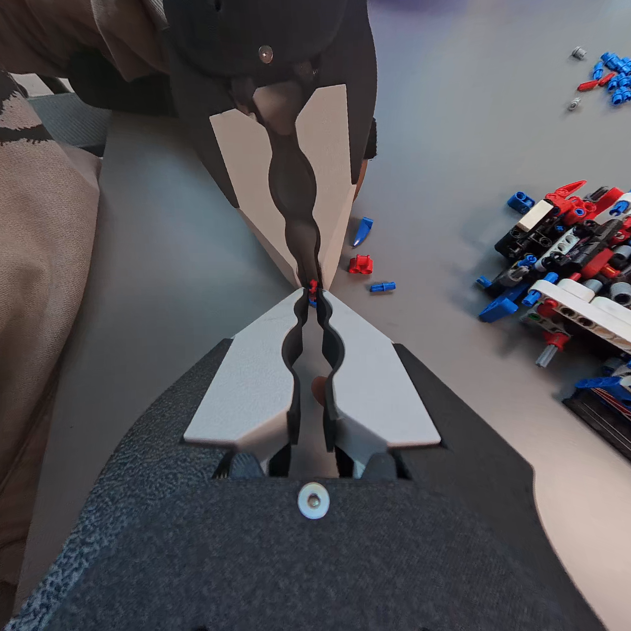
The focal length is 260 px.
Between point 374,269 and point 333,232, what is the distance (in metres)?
0.049

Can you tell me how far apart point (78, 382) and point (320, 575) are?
0.189 m

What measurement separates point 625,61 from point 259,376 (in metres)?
0.397

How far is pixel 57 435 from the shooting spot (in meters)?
0.153

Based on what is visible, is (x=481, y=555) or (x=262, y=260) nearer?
(x=481, y=555)

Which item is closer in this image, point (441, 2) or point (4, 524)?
point (4, 524)

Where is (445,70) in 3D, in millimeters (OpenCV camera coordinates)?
(116, -219, 237)

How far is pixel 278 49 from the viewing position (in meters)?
0.109

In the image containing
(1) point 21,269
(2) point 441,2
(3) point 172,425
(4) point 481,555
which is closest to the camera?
(4) point 481,555

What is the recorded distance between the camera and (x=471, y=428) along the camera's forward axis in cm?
6.7

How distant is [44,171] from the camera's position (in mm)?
166

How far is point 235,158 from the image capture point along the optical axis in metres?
0.129

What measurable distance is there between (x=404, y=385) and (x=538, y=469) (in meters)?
0.130

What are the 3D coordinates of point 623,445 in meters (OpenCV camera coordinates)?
(0.162, 0.068, 0.139)

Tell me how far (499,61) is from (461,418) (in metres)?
0.332

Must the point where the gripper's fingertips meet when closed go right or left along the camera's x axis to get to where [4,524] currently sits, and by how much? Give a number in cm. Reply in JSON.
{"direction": "left", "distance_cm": 18.4}

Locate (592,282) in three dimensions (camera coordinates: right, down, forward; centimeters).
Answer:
(15.2, -1.8, 14.5)

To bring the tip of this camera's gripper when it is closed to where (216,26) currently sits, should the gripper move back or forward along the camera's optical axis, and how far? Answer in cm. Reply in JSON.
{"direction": "back", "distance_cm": 4.6}

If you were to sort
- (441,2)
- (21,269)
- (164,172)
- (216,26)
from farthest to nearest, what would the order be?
(441,2)
(164,172)
(21,269)
(216,26)

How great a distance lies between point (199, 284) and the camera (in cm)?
18.0

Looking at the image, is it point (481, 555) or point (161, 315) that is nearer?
point (481, 555)

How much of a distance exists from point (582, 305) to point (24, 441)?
1.041ft

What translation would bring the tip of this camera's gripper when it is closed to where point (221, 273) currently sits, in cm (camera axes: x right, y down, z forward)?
(-6.5, -1.4, 3.0)

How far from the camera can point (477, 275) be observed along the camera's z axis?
0.177m

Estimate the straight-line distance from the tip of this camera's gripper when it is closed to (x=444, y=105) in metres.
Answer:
0.210

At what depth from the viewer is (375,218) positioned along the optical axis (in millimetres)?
192

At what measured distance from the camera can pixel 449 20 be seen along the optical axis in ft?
0.844
